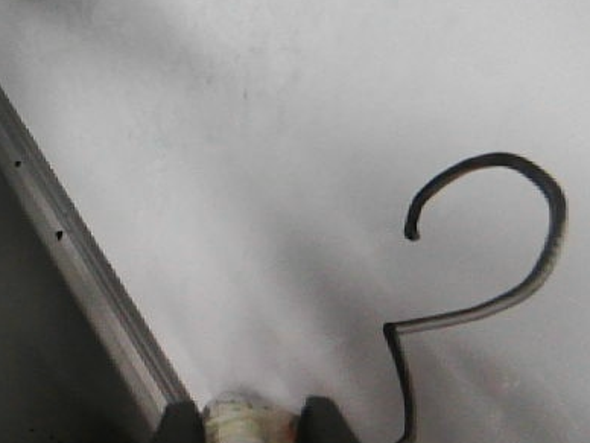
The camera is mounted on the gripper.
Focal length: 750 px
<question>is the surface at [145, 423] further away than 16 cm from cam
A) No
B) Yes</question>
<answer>B</answer>
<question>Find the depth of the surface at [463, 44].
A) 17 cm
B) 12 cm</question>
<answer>A</answer>
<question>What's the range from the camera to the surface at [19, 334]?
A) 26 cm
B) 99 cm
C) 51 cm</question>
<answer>B</answer>
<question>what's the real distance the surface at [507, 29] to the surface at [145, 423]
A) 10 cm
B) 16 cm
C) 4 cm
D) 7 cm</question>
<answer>B</answer>
